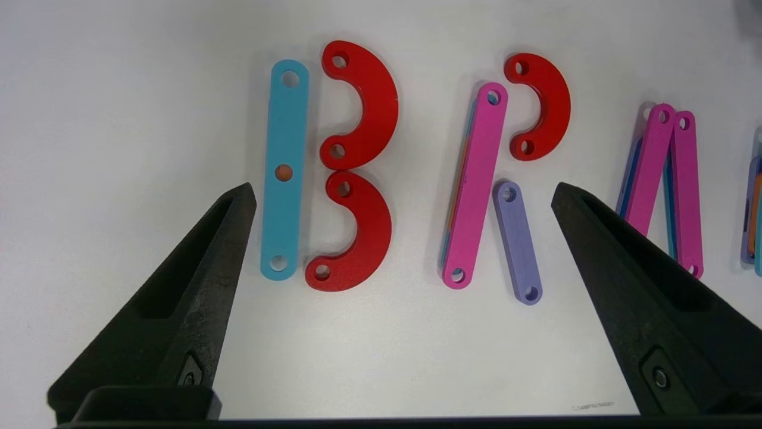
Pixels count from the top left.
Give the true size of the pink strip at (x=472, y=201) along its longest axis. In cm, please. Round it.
13 cm
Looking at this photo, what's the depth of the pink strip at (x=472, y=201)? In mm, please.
241 mm
